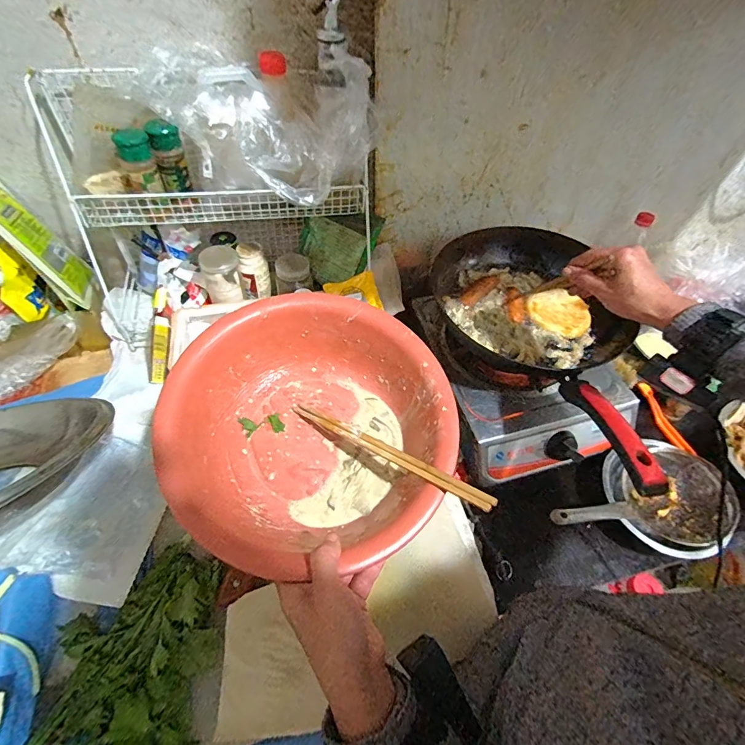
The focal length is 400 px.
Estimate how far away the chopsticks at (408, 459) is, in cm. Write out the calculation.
Endpoints: (294, 407), (495, 506)
Real size: about 22.3 cm
Apparent size = sqrt((495 - 294)^2 + (506 - 407)^2) = 224 px
Depth = focal length * real size / apparent size = 400 * 22.3 / 224 = 39.8 cm
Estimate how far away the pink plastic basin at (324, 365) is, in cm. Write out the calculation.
Endpoints: (150, 437), (459, 437)
Real size: about 31.5 cm
Apparent size = 459 - 150 = 309 px
Depth = focal length * real size / apparent size = 400 * 31.5 / 309 = 40.8 cm
